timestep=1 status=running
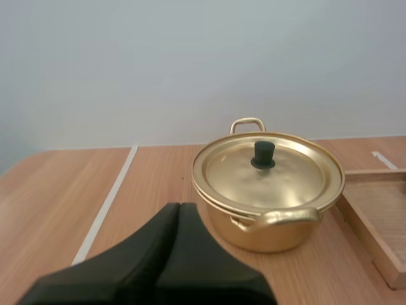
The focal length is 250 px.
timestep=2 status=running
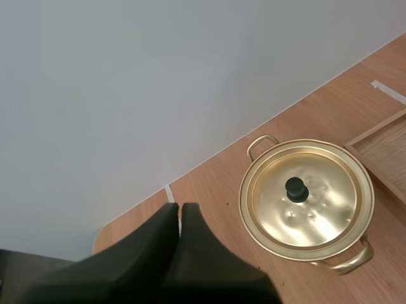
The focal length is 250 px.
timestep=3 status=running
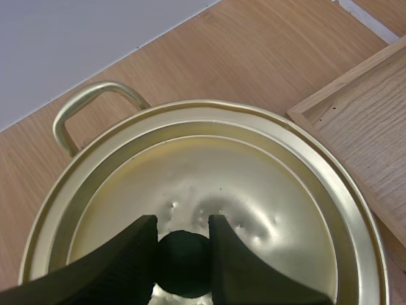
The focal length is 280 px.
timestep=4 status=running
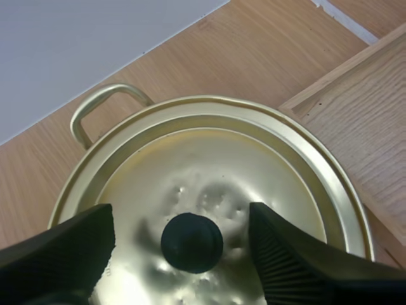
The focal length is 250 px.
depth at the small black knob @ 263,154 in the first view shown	274 mm.
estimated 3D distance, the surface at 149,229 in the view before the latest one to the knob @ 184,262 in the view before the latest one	19 mm.
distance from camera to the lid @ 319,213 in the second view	301 mm.
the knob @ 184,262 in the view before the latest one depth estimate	110 mm.
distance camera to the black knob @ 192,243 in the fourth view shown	105 mm.
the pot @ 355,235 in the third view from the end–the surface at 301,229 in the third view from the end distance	59 mm.
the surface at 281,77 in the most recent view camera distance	240 mm.
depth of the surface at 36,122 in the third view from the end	351 mm.
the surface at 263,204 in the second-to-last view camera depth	137 mm.
